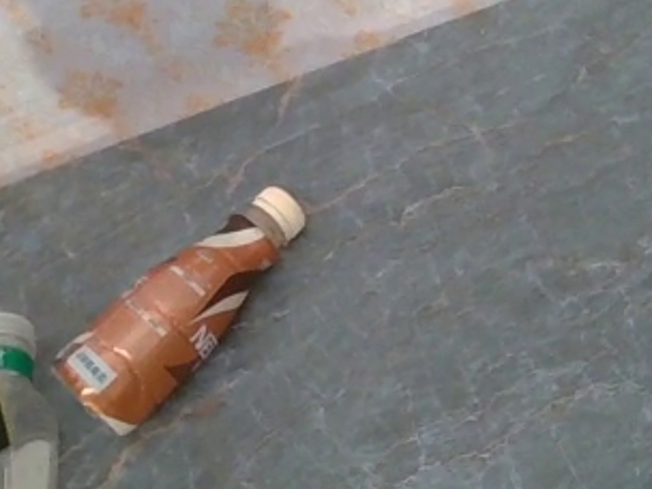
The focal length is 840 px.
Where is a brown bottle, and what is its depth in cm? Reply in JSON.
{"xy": [166, 324], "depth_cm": 44.7}
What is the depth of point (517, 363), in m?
0.393
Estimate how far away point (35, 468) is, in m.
0.463
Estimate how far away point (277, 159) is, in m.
0.556
